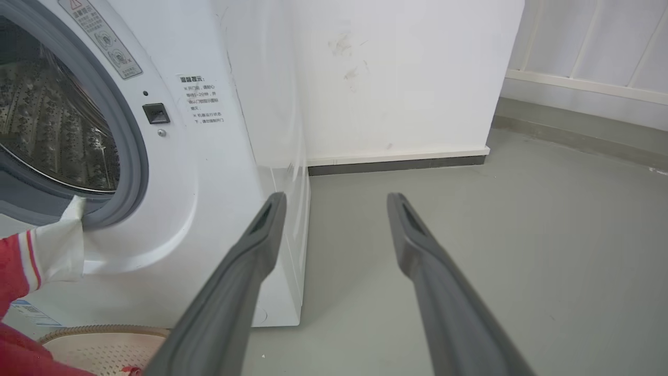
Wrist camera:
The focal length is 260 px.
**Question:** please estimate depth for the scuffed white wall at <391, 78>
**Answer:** 82.1 cm

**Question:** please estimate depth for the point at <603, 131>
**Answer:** 106.4 cm

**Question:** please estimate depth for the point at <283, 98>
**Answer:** 50.7 cm

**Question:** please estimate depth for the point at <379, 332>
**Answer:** 53.9 cm

